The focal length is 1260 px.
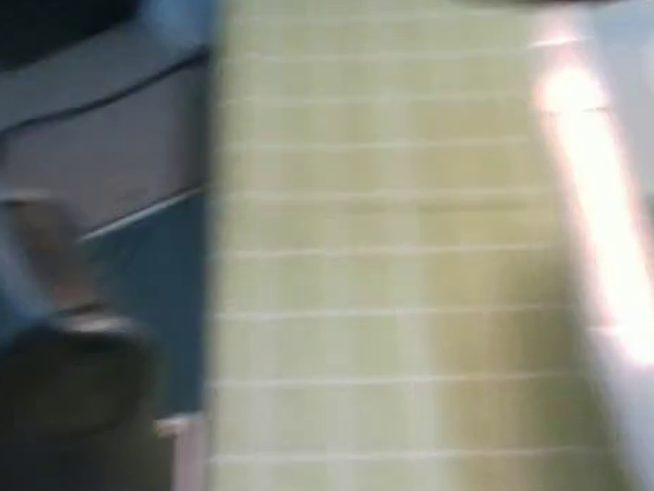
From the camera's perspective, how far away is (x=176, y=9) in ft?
3.269

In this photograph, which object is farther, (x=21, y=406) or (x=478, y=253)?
(x=478, y=253)

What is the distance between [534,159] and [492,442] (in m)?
0.190

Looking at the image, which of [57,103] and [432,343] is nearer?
[432,343]

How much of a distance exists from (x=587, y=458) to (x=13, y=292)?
0.252m

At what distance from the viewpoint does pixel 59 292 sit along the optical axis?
456mm

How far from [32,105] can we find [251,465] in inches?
18.56

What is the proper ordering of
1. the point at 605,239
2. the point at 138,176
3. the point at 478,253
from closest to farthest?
the point at 605,239 → the point at 478,253 → the point at 138,176

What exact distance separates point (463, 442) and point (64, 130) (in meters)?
0.481

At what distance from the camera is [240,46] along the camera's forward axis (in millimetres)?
770

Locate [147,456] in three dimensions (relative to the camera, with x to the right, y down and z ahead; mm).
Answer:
(-74, 87, 516)

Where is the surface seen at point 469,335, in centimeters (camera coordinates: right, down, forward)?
(6.7, 4.3, 59.3)

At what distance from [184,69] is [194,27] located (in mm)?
42

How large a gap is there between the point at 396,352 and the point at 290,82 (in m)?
0.217

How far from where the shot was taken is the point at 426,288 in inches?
24.29

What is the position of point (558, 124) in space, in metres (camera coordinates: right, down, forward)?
(0.095, -0.050, 0.518)

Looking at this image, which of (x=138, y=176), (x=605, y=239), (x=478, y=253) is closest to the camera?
(x=605, y=239)

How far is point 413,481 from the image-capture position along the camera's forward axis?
53.8 cm

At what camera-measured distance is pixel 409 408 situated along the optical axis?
22.27 inches

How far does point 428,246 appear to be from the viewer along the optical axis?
63.7cm

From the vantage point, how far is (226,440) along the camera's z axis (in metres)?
0.561

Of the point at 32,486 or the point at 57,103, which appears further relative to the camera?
the point at 57,103

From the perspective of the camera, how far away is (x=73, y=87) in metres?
0.945
